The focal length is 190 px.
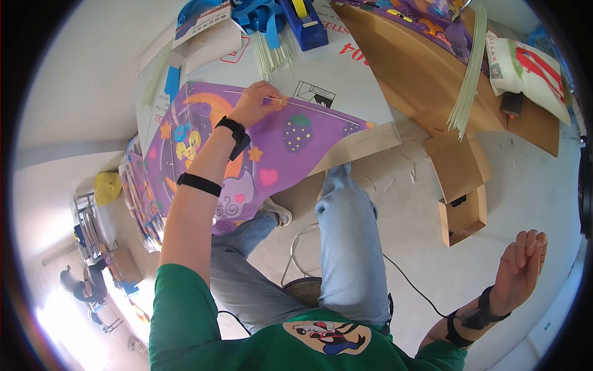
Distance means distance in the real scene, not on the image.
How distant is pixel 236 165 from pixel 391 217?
2.480 feet

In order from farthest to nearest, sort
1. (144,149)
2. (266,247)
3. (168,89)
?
(266,247), (144,149), (168,89)

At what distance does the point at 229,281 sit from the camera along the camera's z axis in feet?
1.549

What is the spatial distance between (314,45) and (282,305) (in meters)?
0.695

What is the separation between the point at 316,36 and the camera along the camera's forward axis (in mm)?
324

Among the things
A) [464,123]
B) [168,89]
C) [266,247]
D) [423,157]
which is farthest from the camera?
[266,247]

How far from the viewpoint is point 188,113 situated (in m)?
0.449

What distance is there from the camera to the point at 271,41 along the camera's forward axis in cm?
37.2

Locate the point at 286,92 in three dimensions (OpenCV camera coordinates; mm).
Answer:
(-41, -232, 409)

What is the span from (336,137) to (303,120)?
0.086 metres

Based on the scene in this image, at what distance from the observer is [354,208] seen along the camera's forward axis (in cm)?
36.8

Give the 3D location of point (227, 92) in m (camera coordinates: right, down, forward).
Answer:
(-0.201, -0.259, 0.426)

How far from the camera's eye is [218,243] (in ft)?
1.837

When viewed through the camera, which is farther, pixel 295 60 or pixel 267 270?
pixel 267 270

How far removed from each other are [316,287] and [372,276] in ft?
0.733

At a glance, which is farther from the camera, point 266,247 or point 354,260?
point 266,247

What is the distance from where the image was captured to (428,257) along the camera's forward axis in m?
0.849

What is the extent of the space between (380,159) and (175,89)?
87.7 cm

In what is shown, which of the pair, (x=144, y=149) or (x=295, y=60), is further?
(x=144, y=149)

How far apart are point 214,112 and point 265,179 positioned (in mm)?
235

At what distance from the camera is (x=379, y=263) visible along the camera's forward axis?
0.369 meters

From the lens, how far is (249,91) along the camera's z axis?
353 mm

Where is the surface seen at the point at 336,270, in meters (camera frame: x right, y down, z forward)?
(0.073, 0.175, 0.387)
